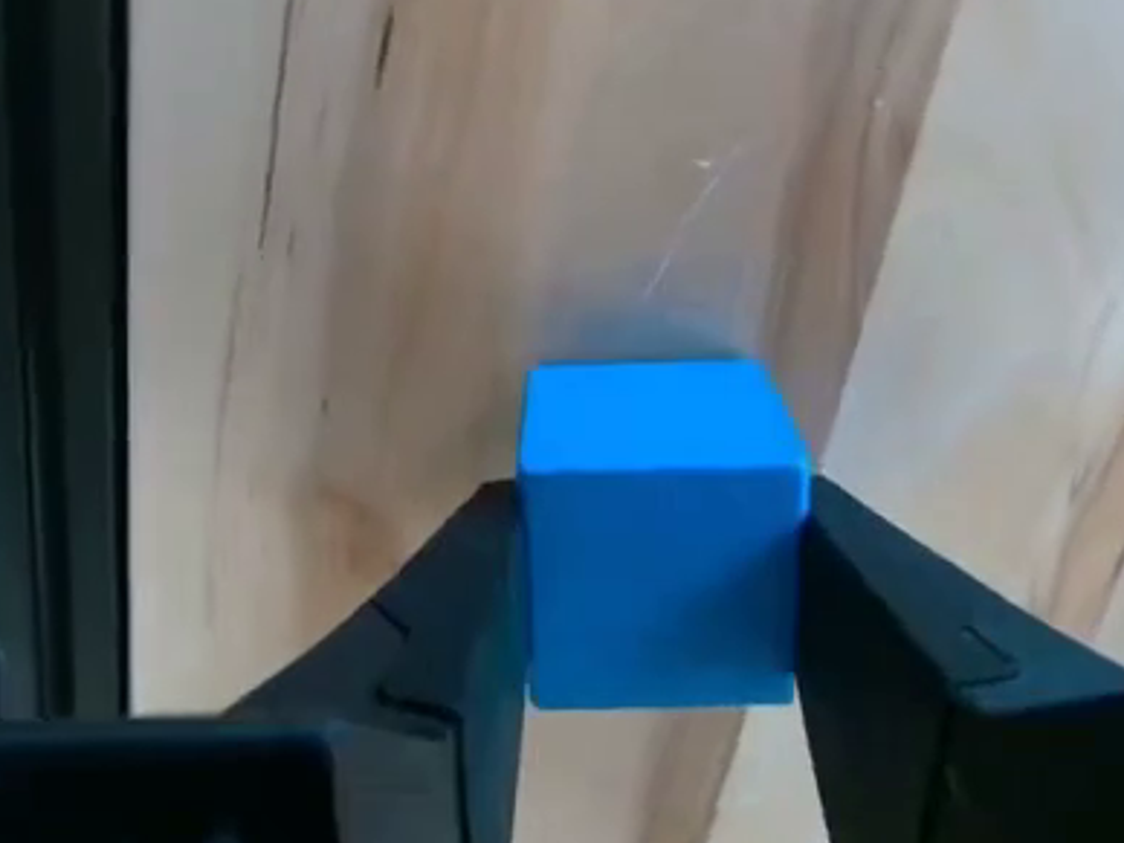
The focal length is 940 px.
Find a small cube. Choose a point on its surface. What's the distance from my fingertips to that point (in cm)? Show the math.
Where the fingertips would meet: at (648, 520), depth ≈ 10.9 cm
Small cube: at (664, 462), depth ≈ 9.4 cm
Ahead = object depth - fingertip depth = 9.4 - 10.9 = -1.5 cm
Right of the fingertips ≈ 0.0 cm
Down from the fingertips ≈ -0.8 cm
Straight-line distance = √(ahead² + right² + down²) = √((-1.5)² + 0.0² + (-0.8)²) = 1.7 cm
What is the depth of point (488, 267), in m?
0.12
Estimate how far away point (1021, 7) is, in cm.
10.5
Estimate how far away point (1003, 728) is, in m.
0.06
